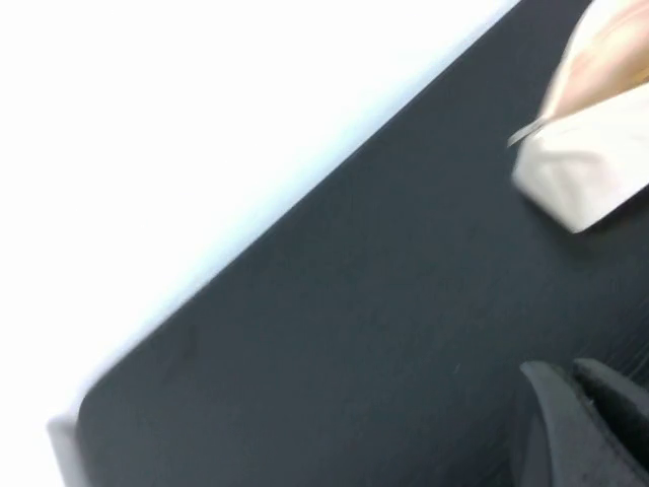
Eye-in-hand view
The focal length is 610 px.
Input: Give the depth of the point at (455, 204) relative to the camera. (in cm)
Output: Close to 48.2 cm.
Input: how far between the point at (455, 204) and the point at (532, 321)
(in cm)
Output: About 11.1 cm.
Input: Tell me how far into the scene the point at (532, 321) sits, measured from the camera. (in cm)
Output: It's 42.3 cm away.
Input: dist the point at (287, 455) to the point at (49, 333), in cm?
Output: Around 23.2 cm, point to point.
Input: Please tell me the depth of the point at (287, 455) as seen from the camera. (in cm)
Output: 46.3 cm from the camera.
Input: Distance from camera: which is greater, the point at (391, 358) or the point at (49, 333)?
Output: The point at (49, 333), by depth.
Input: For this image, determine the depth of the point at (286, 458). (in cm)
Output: Its depth is about 46.2 cm.
